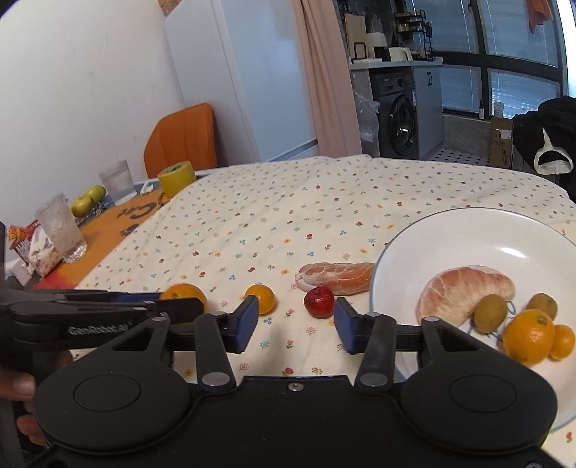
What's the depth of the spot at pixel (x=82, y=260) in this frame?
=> The depth is 15 inches.
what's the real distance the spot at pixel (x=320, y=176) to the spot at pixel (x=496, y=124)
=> Straight line: 87 inches.
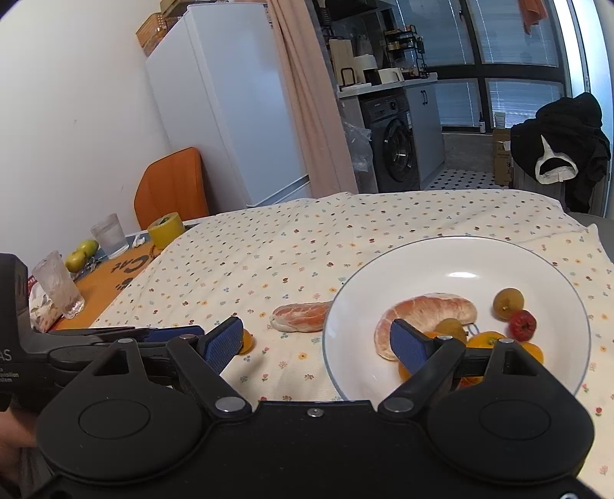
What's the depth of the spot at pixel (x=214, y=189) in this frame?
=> The depth is 45 inches.
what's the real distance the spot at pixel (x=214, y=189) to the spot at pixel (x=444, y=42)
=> Straight line: 95 inches.
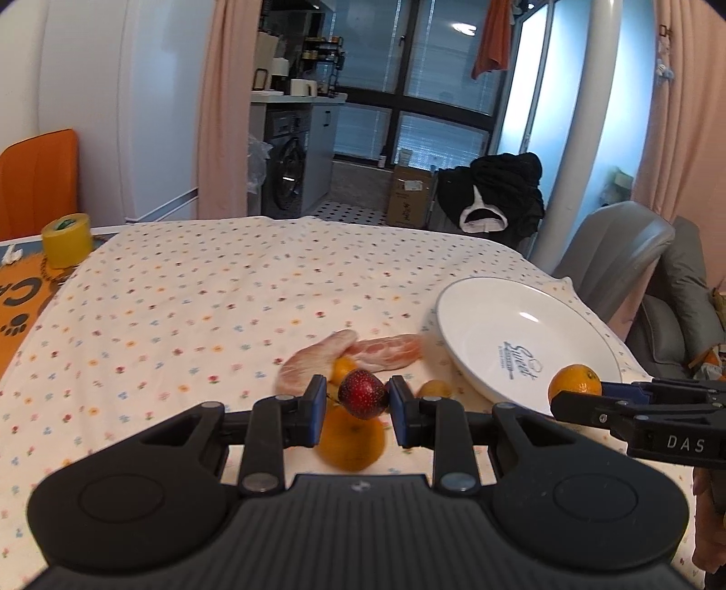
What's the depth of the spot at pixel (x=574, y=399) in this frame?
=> The depth is 6 inches.
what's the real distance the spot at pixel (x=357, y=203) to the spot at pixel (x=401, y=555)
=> Straight line: 114 inches.
